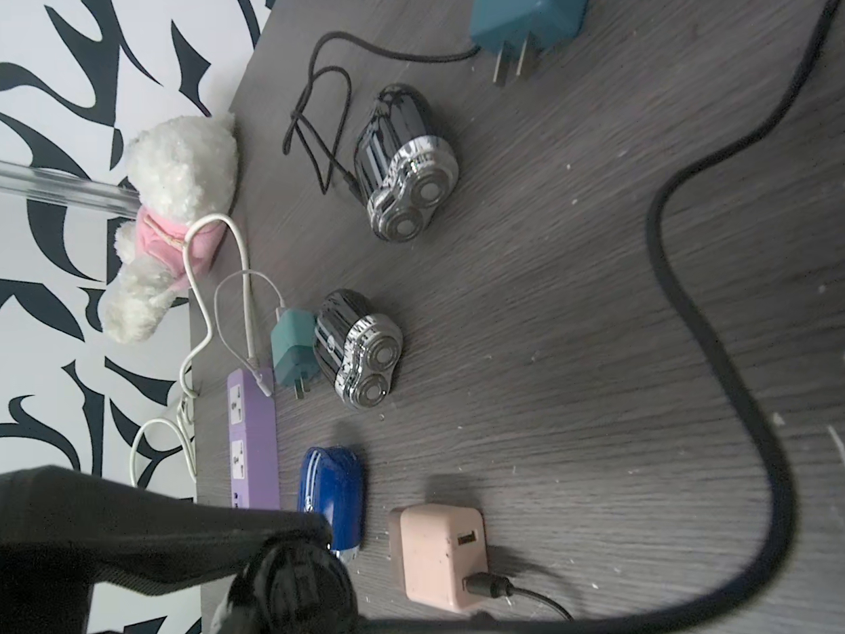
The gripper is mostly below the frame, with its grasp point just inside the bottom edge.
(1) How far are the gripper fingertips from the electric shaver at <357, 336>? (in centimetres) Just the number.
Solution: 17.5
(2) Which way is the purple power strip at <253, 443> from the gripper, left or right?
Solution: left
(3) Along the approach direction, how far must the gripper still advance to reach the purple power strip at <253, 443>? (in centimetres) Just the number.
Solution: 28.8
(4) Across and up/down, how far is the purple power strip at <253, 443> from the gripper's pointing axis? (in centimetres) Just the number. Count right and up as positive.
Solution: (-11.9, -15.7)
